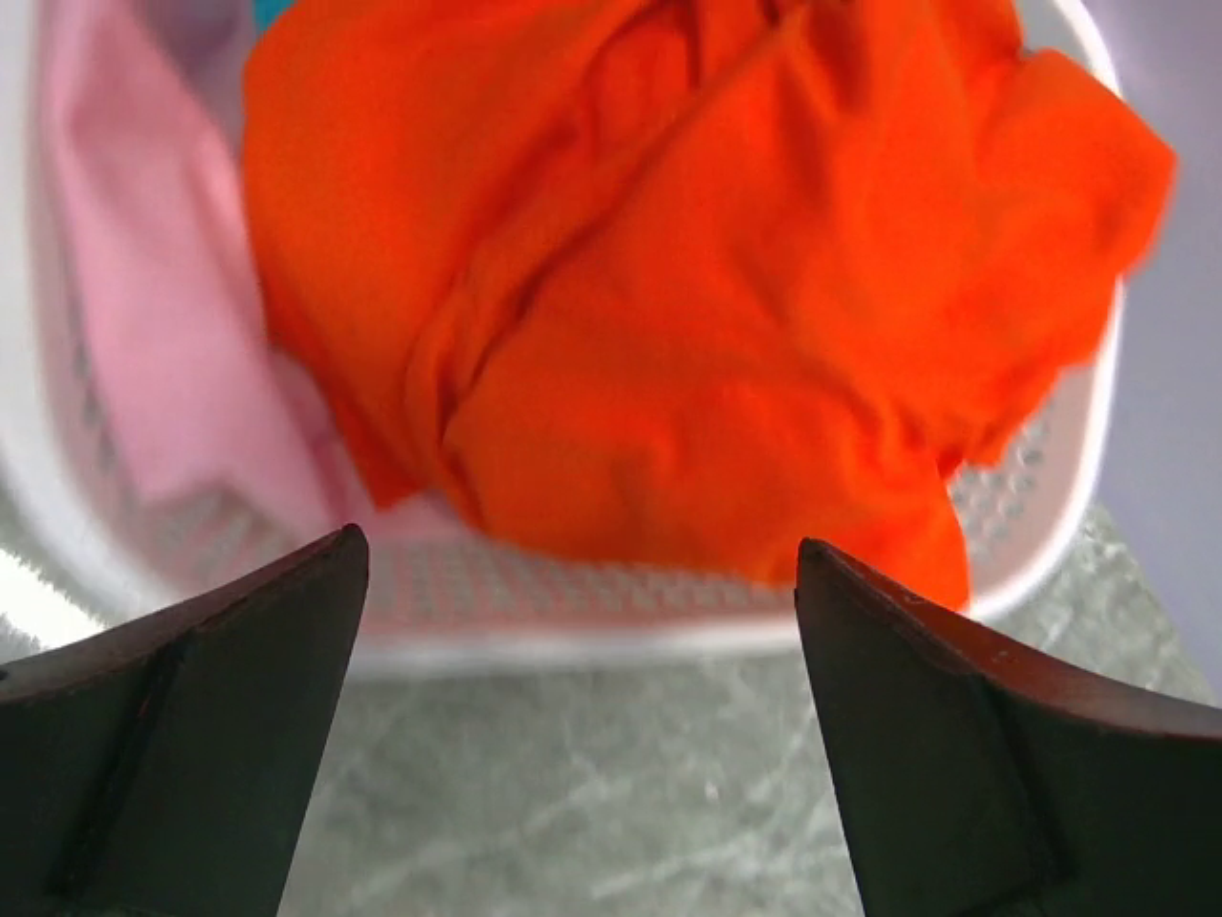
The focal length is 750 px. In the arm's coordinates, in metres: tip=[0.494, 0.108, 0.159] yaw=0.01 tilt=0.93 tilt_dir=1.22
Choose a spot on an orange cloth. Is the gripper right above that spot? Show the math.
Orange cloth: at (680, 281)
Spot straight below the gripper: (499, 523)
Gap right in the image: about 0.029 m
Gap up in the image: about 0.058 m
Image right, in the arm's axes = (cos(yaw), sin(yaw)) = (cos(0.01), sin(0.01)) = (1.000, 0.010)
Image up, in the arm's axes = (-sin(yaw), cos(yaw)) = (-0.010, 1.000)
Move = gap right * image right + gap up * image up = 0.029 * (1.000, 0.010) + 0.058 * (-0.010, 1.000) = (0.028, 0.058) m
Goal = tip + move = (0.494, 0.108) + (0.028, 0.058) = (0.522, 0.166) m
Length of the move = sqrt(0.028^2 + 0.058^2) = 0.064 m
Lined up (within 0.02 m)? 0.064 >= 0.02, so no
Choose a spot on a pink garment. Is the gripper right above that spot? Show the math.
Pink garment: at (210, 411)
Spot straight below the gripper: (499, 523)
Gap right in the image: about -0.069 m
Gap up in the image: about 0.028 m
Image right, in the arm's axes = (cos(yaw), sin(yaw)) = (cos(0.01), sin(0.01)) = (1.000, 0.010)
Image up, in the arm's axes = (-sin(yaw), cos(yaw)) = (-0.010, 1.000)
Move = gap right * image right + gap up * image up = -0.069 * (1.000, 0.010) + 0.028 * (-0.010, 1.000) = (-0.069, 0.027) m
Goal = tip + move = (0.494, 0.108) + (-0.069, 0.027) = (0.425, 0.135) m
Length of the move = sqrt((-0.069)^2 + 0.027^2) = 0.074 m
Lined up (within 0.02 m)? 0.074 >= 0.02, so no
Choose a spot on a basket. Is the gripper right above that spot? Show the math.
Basket: at (472, 602)
Spot straight below the gripper: (499, 523)
Gap right in the image: about -0.001 m
Gap up in the image: about -0.025 m
Image right, in the arm's axes = (cos(yaw), sin(yaw)) = (cos(0.01), sin(0.01)) = (1.000, 0.010)
Image up, in the arm's axes = (-sin(yaw), cos(yaw)) = (-0.010, 1.000)
Move = gap right * image right + gap up * image up = -0.001 * (1.000, 0.010) + (-0.025) * (-0.010, 1.000) = (-0.001, -0.025) m
Goal = tip + move = (0.494, 0.108) + (-0.001, -0.025) = (0.493, 0.083) m
Length of the move = sqrt((-0.001)^2 + (-0.025)^2) = 0.025 m
Lined up (within 0.02 m)? 0.025 >= 0.02, so no
